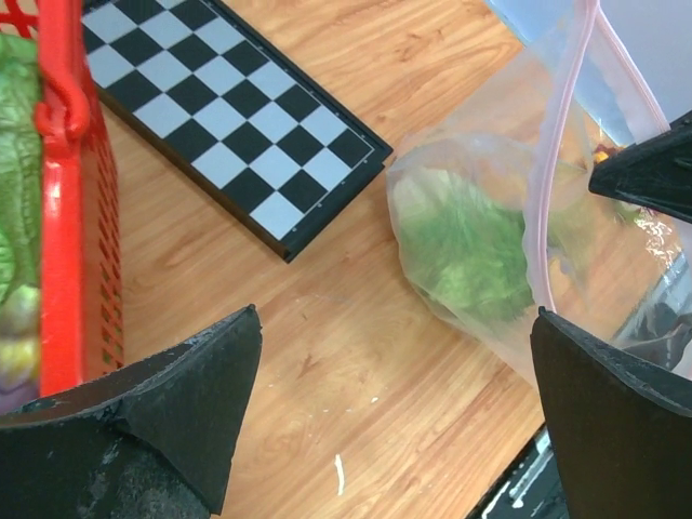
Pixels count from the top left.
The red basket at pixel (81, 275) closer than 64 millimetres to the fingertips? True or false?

False.

